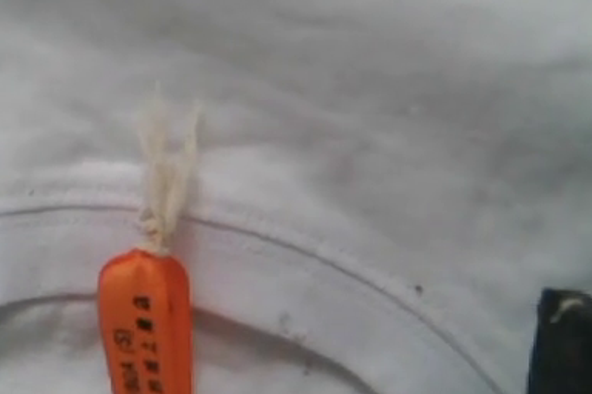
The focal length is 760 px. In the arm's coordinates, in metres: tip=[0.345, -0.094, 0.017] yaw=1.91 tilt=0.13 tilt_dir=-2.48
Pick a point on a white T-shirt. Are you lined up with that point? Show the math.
White T-shirt: pixel (450, 51)
Spot straight below the gripper: (244, 272)
Offset right in the picture ≈ 0.036 m
Offset up in the picture ≈ 0.043 m
Picture right, in the arm's axes = (cos(yaw), sin(yaw)) = (cos(1.91), sin(1.91)) = (-0.333, 0.943)
Picture up, in the arm's axes = (-sin(yaw), cos(yaw)) = (-0.943, -0.333)
Move = offset right × picture right + offset up × picture up = 0.036 × (-0.333, 0.943) + 0.043 × (-0.943, -0.333) = (-0.053, 0.020) m
Goal = tip + move = (0.345, -0.094) + (-0.053, 0.020) = (0.292, -0.074) m
Distance to move = √((-0.053)² + 0.020²) = 0.057 m
Lined up (within 0.02 m)? 0.057 ≥ 0.02, so no
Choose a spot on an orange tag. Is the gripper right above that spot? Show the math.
Orange tag: pixel (145, 297)
Spot straight below the gripper: (244, 272)
Offset right in the picture ≈ -0.017 m
Offset up in the picture ≈ 0.003 m
Picture right, in the arm's axes = (cos(yaw), sin(yaw)) = (cos(1.91), sin(1.91)) = (-0.333, 0.943)
Picture up, in the arm's axes = (-sin(yaw), cos(yaw)) = (-0.943, -0.333)
Move = offset right × picture right + offset up × picture up = -0.017 × (-0.333, 0.943) + 0.003 × (-0.943, -0.333) = (0.003, -0.017) m
Goal = tip + move = (0.345, -0.094) + (0.003, -0.017) = (0.348, -0.111) m
Distance to move = √(0.003² + (-0.017)²) = 0.017 m
Lined up (within 0.02 m)? 0.017 < 0.02, so yes
